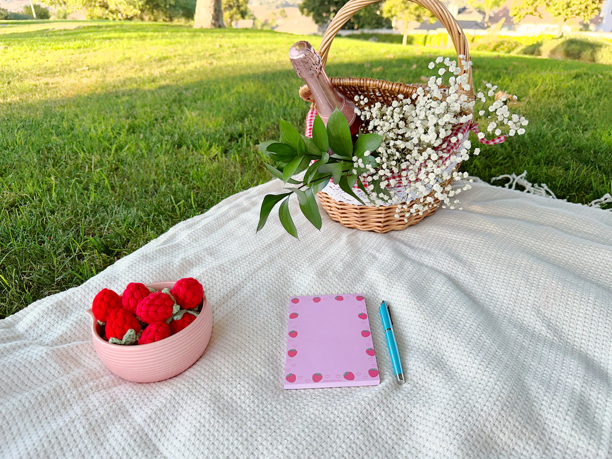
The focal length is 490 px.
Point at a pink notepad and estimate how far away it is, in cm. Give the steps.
Pixel: (328, 343)
Opposite edges: (321, 296), (336, 387)
Apparent size = √((336 - 321)² + (387 - 296)²) = 92 px
Physical size ≈ 12.8 cm
Depth = focal length · physical size / apparent size = 490 · 12.8 / 92 = 68.2 cm
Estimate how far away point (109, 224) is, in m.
0.996
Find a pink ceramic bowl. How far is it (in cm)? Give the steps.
Pixel: (158, 350)
Opposite edges: (104, 363), (211, 331)
Apparent size = √((211 - 104)² + (363 - 331)²) = 112 px
Physical size ≈ 14.1 cm
Depth = focal length · physical size / apparent size = 490 · 14.1 / 112 = 61.7 cm
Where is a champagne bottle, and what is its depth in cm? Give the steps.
Pixel: (322, 85)
Opposite edges: (294, 45), (356, 133)
Apparent size = √((356 - 294)² + (133 - 45)²) = 108 px
Physical size ≈ 17.6 cm
Depth = focal length · physical size / apparent size = 490 · 17.6 / 108 = 79.9 cm
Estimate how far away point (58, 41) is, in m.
1.198
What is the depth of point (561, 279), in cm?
74.7
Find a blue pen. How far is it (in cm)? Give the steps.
Pixel: (391, 341)
Opposite edges: (382, 302), (401, 383)
Apparent size = √((401 - 382)² + (383 - 302)²) = 83 px
Physical size ≈ 11.6 cm
Depth = focal length · physical size / apparent size = 490 · 11.6 / 83 = 68.5 cm
